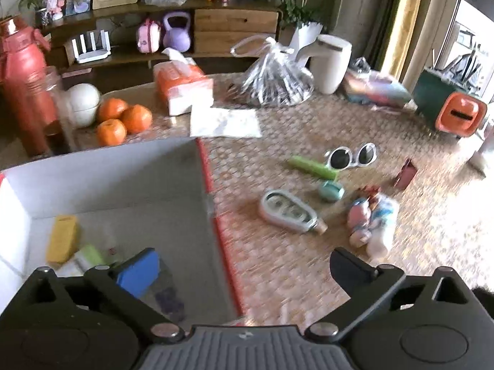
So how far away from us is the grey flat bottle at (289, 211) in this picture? 36.2 cm
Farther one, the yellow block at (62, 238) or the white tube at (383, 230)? The white tube
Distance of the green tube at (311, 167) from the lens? 42.6 cm
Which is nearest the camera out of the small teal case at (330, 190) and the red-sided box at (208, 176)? The red-sided box
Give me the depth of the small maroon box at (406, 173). 40.5 cm
